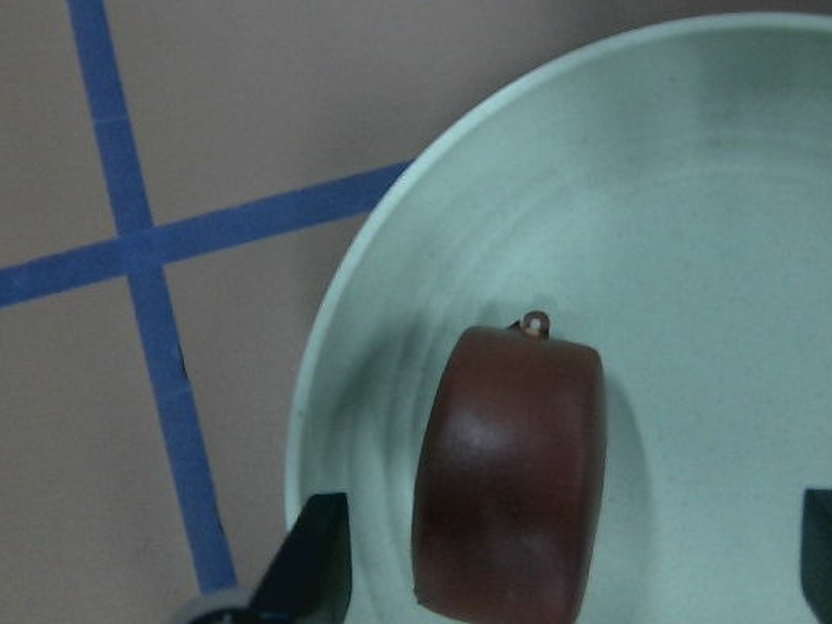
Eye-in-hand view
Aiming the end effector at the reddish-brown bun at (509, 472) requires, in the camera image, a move up.
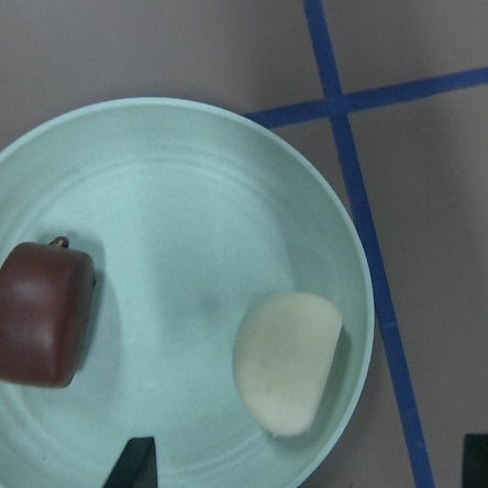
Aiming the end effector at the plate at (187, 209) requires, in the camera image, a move up.
